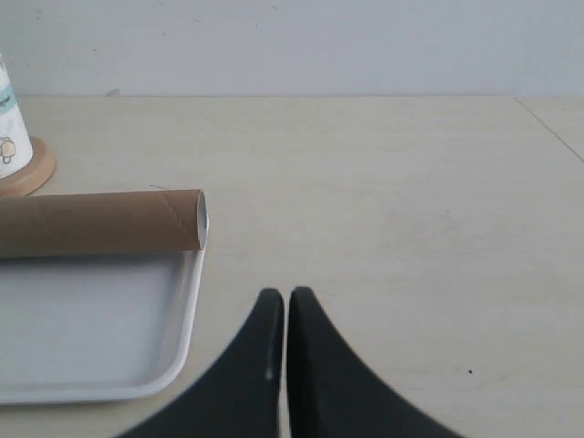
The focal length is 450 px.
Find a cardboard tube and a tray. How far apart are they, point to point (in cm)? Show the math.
Cardboard tube: pixel (139, 221), depth ≈ 34.5 cm
Tray: pixel (96, 328), depth ≈ 32.7 cm
Gap across the image ≈ 8.0 cm
Depth gap = 34.5 − 32.7 = 1.8 cm
Straight-line distance = √(gap across the image² + depth gap²) = √(8.0² + 1.8²) = 8.2 cm
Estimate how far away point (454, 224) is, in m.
0.427
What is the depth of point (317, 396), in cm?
7.0
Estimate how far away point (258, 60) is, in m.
0.629
